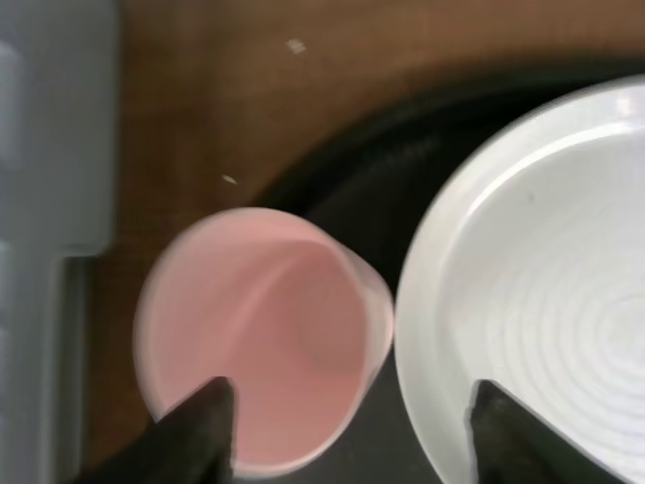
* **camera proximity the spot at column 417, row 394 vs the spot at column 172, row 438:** The spot at column 172, row 438.
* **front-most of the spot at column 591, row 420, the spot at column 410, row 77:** The spot at column 591, row 420.
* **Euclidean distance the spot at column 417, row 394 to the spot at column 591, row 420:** 7 centimeters.
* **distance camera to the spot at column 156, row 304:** 14 centimeters.
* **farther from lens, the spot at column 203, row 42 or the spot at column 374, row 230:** The spot at column 203, row 42.
